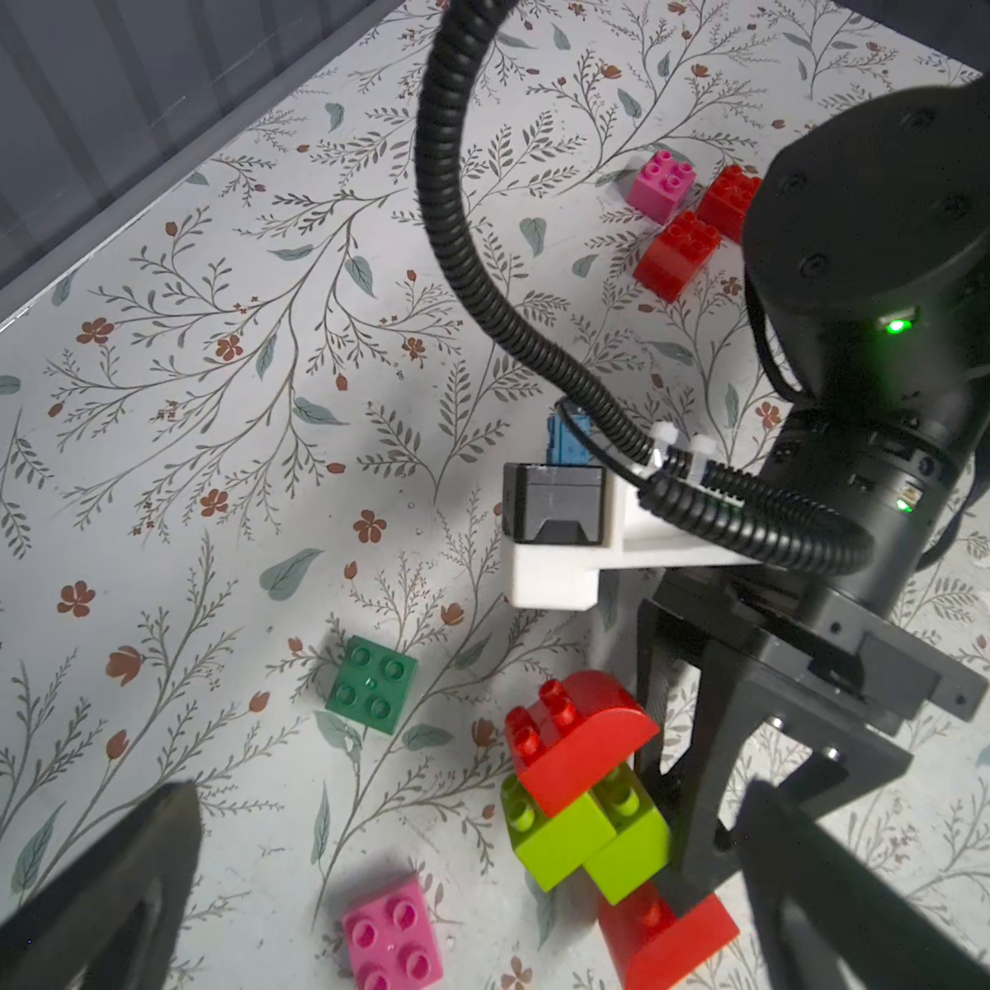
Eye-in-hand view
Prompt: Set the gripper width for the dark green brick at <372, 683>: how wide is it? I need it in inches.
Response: 1.3 in

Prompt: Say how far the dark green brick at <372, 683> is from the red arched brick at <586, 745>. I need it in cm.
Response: 9.9 cm

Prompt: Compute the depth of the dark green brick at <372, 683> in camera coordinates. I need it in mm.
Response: 243 mm

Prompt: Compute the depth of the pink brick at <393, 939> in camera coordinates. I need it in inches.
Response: 8.4 in

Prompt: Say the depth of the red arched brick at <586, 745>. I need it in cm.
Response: 18.7 cm

